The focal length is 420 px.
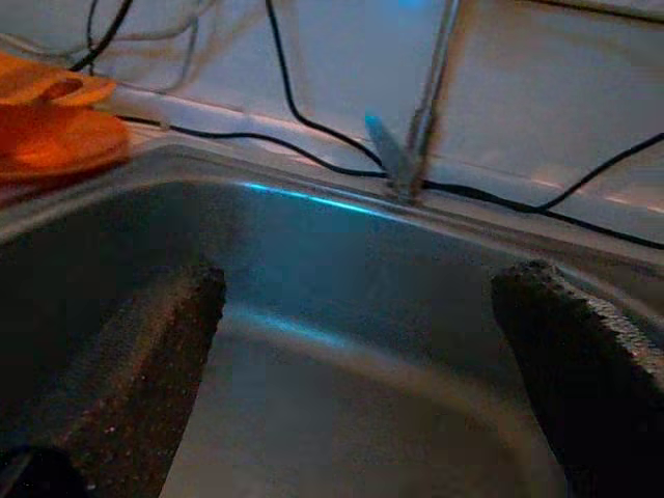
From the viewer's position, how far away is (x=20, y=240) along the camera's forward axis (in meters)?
0.266

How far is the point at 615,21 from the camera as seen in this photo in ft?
1.151

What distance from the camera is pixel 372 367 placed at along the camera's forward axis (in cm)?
42.7

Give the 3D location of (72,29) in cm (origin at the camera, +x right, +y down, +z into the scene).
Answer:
(-28.1, -23.4, 46.3)

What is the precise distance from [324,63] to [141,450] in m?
0.405

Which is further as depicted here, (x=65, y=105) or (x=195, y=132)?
(x=195, y=132)

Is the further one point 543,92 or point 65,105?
point 543,92

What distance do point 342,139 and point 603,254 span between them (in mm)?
268

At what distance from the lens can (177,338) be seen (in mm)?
73

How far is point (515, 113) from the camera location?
40.4 cm

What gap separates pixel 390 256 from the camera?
394mm

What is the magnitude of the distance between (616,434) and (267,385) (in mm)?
368

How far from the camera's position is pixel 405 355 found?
0.426 m

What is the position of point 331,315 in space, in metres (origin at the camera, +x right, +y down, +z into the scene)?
(0.004, 0.077, 0.431)

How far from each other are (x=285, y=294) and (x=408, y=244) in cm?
13.7

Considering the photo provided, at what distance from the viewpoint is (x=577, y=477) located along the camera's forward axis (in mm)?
72
